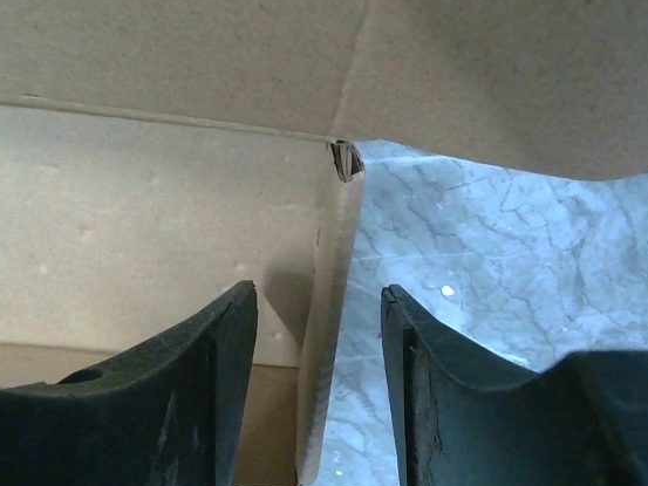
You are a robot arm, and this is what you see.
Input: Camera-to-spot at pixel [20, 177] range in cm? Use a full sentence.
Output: From the look of it, the spot at pixel [20, 177] is 14.6 cm from the camera.
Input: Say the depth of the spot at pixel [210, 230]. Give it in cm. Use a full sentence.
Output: The spot at pixel [210, 230] has a depth from the camera of 15.3 cm.
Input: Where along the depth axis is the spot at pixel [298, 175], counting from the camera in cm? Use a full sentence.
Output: The depth at the spot at pixel [298, 175] is 14.6 cm.
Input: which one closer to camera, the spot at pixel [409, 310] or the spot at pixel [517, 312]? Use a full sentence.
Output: The nearer to the camera, of the spot at pixel [409, 310] and the spot at pixel [517, 312], is the spot at pixel [409, 310].
